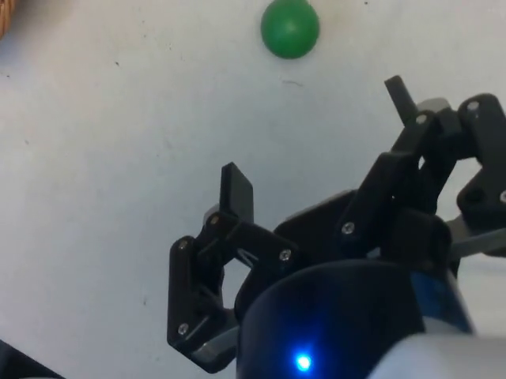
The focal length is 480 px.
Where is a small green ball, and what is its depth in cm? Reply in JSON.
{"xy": [290, 27], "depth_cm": 34.1}
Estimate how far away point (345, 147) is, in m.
0.45
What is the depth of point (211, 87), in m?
0.41
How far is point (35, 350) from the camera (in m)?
0.68
